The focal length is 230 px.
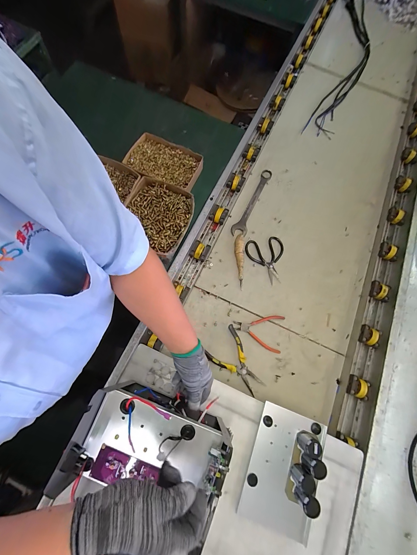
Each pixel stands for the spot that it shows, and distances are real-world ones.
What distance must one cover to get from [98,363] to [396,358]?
117.9cm

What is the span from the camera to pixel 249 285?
713mm

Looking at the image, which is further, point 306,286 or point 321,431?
point 306,286

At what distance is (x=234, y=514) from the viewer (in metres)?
0.480

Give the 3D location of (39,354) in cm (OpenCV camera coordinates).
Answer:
(-19.2, 8.8, 25.7)

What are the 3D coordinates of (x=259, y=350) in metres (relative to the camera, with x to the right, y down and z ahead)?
(0.148, 0.214, 0.657)

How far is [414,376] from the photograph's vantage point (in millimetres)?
591

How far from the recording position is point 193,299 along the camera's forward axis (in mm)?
690

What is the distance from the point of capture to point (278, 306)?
696mm

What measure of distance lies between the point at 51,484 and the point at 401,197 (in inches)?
49.05

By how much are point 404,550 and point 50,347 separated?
32.15 inches

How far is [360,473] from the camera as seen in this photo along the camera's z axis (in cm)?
52.0

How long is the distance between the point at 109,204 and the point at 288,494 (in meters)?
0.672

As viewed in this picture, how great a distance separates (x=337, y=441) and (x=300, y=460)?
0.106 meters

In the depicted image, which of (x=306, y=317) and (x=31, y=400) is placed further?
(x=306, y=317)

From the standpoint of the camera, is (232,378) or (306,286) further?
(306,286)

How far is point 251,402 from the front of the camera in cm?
55.3

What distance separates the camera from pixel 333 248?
0.783 m

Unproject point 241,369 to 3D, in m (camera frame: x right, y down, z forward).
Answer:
(0.092, 0.257, 0.630)

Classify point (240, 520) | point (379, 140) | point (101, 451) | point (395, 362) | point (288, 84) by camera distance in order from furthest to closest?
point (288, 84)
point (379, 140)
point (395, 362)
point (240, 520)
point (101, 451)

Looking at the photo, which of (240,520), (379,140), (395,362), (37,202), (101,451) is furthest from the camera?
(379,140)

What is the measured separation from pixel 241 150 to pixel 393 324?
2.385ft

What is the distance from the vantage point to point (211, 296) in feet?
2.283
